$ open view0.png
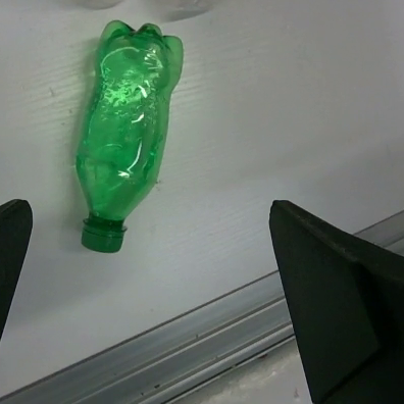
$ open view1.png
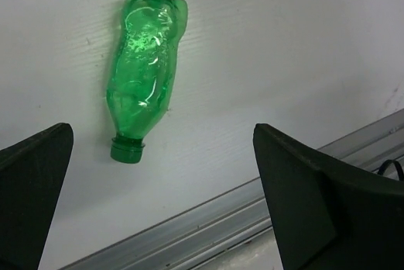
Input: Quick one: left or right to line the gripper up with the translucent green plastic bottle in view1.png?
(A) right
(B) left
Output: (B)
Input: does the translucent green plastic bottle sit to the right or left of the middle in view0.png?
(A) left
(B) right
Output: (A)
